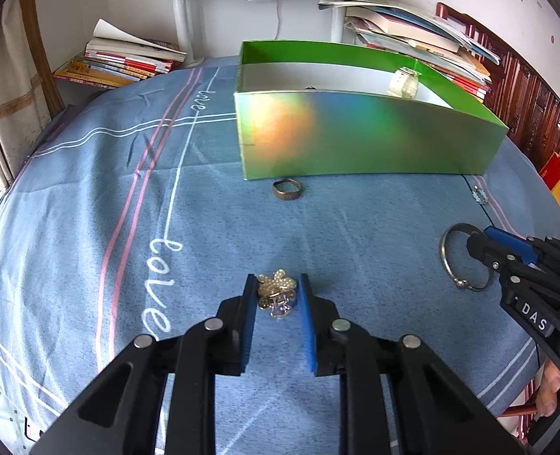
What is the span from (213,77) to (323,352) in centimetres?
40.2

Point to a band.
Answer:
(287, 188)

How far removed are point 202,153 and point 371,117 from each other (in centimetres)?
14.9

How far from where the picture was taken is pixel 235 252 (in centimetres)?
14.3

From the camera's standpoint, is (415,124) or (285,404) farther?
(415,124)

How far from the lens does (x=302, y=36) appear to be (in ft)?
1.43

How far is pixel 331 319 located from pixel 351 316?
0.04 metres

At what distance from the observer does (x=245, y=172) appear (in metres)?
0.17

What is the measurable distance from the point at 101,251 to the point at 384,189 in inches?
8.98

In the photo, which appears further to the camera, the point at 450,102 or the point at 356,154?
the point at 450,102

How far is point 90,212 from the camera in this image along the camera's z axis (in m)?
0.16

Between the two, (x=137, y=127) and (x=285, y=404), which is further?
(x=137, y=127)

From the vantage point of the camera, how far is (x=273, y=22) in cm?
39.8

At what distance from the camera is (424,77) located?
0.25 meters

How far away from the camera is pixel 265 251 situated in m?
0.14

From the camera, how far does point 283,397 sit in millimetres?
95

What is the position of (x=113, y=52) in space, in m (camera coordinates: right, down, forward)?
(-0.317, -0.333, 0.261)

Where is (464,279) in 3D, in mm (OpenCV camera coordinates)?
(136, 39, 128)

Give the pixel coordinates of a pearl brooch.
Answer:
(277,289)
